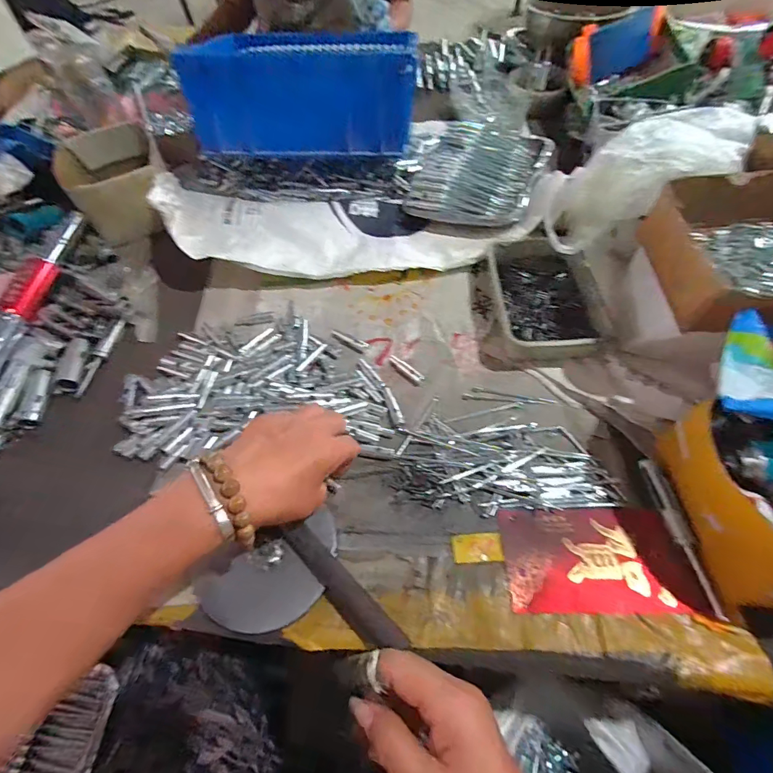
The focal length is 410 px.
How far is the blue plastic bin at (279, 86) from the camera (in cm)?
59.1
